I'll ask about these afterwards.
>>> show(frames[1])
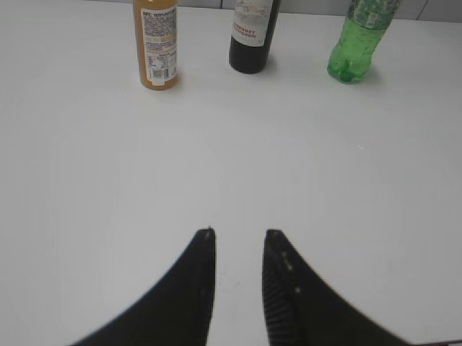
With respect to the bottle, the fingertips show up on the right side of the frame.
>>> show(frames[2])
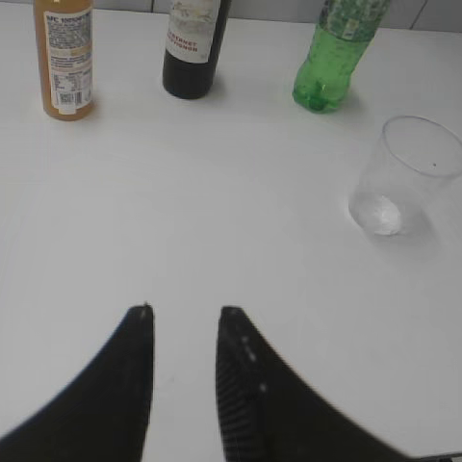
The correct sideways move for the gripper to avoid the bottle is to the left.
